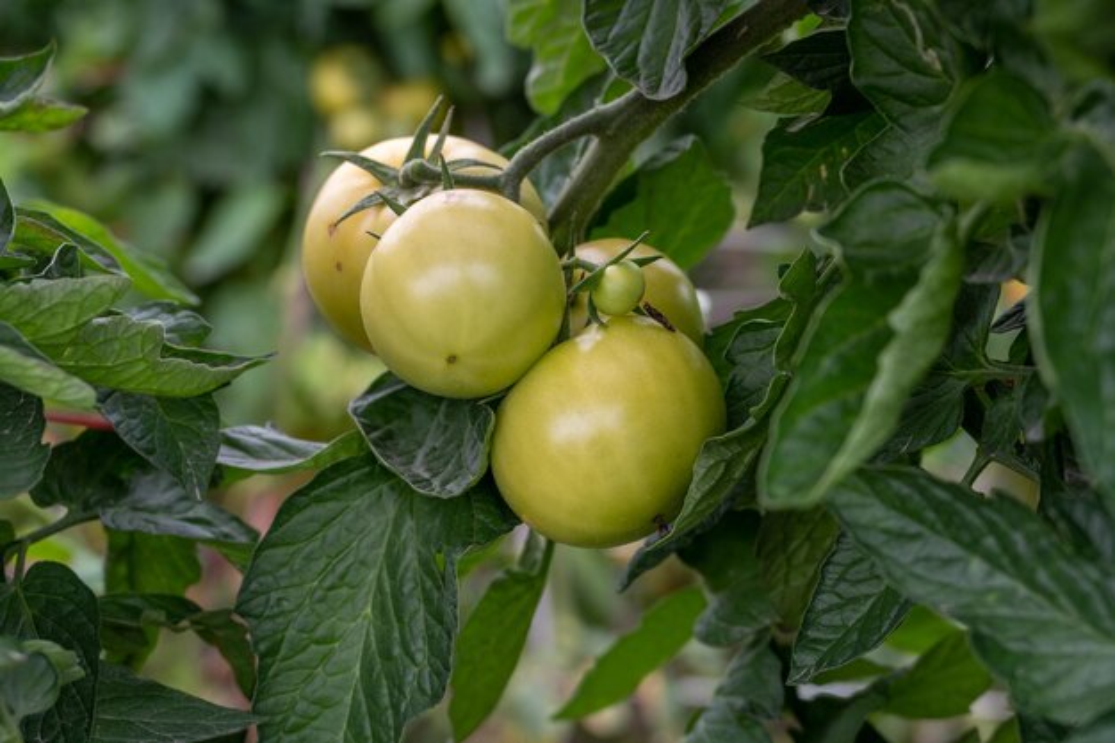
The longest measurement of the tomato cluster is around 13.8 centimetres.
At its longest, the green tomato at (360, 228) measures roughly 7.0 centimetres.
The green tomato at (360, 228) is at a depth of 67.8 centimetres.
